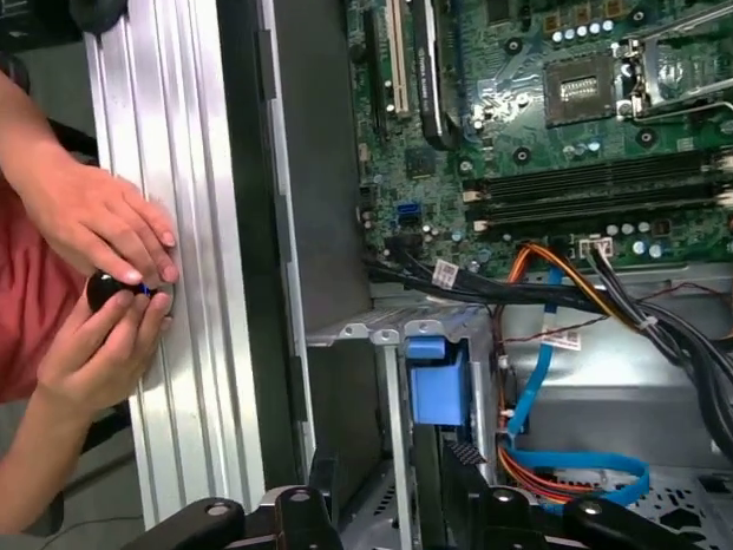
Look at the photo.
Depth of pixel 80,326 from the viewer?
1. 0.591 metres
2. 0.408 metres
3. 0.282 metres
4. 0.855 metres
2
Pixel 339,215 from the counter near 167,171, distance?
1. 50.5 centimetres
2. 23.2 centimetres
2
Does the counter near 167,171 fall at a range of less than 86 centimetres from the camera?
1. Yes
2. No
1
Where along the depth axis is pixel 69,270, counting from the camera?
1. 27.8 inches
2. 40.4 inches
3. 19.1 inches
1
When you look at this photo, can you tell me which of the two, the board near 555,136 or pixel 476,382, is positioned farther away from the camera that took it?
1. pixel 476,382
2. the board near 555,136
2
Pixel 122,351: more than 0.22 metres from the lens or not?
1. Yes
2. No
1
